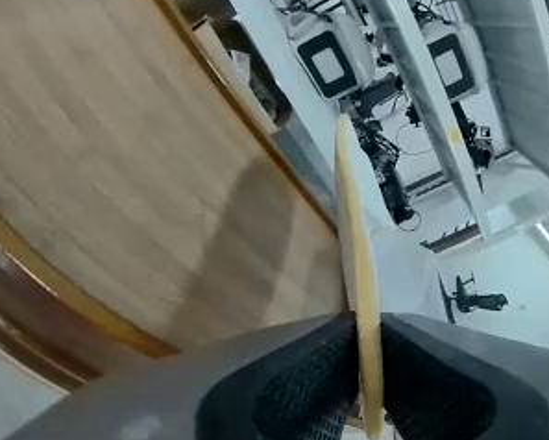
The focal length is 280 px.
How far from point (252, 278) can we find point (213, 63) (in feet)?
0.828

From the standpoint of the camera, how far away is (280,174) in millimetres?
385

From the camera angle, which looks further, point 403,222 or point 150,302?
point 403,222

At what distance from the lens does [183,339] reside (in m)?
0.189

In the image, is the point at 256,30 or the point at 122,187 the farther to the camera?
the point at 256,30

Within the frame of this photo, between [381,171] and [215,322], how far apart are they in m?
1.127

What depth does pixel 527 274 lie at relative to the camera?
358.1 centimetres

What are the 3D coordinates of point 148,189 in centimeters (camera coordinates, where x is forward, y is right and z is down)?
(21.5, -9.5, -2.1)

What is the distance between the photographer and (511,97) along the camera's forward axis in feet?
3.098

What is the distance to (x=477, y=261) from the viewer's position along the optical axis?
172.18 inches

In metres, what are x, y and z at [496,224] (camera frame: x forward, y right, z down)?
(4.119, 4.009, 0.205)

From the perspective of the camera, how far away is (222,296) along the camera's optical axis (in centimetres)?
23.4

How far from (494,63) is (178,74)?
143.5 centimetres

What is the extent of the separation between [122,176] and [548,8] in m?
1.771

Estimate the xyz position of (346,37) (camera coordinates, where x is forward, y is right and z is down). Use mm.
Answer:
(812, 214, -620)

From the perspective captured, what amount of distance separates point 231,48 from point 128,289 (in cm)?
93.8

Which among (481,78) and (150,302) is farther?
(481,78)

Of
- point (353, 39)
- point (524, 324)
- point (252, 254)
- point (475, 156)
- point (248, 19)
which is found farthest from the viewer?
point (524, 324)

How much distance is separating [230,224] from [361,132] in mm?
1140

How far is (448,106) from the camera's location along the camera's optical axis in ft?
2.311

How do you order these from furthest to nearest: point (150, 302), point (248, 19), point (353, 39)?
point (353, 39) → point (248, 19) → point (150, 302)

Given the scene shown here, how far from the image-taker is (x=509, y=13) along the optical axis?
600mm

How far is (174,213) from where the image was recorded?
0.746 feet
